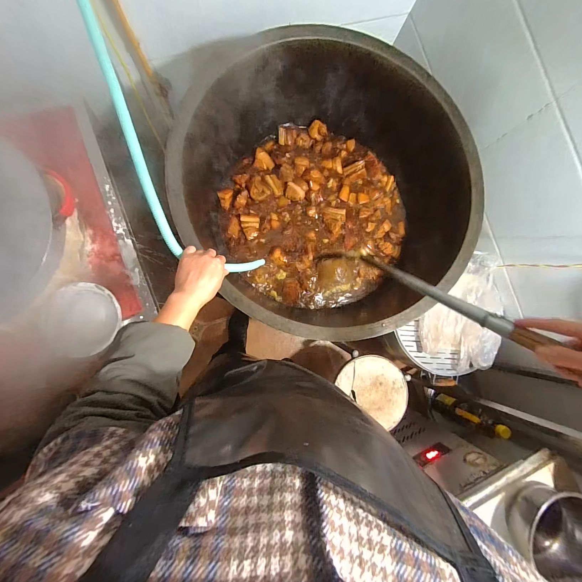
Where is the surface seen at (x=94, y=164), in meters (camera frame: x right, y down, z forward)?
(-0.529, -0.341, 0.733)

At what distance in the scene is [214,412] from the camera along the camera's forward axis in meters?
0.255

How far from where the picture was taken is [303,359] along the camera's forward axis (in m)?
1.437

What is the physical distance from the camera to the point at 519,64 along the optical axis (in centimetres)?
77.8

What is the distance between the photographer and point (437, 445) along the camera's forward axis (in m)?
0.912

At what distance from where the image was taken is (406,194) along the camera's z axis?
930 mm

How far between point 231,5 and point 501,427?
67.47 inches

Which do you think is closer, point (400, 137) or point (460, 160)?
point (460, 160)

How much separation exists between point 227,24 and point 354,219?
78.5cm

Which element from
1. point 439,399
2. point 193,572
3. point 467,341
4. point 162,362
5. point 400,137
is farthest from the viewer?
point 439,399

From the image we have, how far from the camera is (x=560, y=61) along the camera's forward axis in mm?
748

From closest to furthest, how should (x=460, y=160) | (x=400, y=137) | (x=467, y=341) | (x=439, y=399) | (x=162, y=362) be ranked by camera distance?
(x=162, y=362) < (x=460, y=160) < (x=400, y=137) < (x=467, y=341) < (x=439, y=399)

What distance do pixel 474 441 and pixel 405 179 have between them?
3.418 ft

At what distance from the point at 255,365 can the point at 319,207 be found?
631 millimetres

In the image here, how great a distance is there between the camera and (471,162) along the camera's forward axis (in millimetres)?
719

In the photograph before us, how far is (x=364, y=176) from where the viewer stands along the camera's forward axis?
0.939m

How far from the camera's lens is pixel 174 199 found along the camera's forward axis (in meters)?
0.613

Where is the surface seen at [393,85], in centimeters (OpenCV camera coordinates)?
(28.9, -57.9, 76.8)

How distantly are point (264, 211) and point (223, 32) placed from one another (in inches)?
25.28

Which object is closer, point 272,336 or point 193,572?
point 193,572

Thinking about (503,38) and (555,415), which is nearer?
(503,38)

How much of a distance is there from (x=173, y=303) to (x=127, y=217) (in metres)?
0.480

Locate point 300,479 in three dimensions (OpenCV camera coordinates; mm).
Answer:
(7, 144, 208)
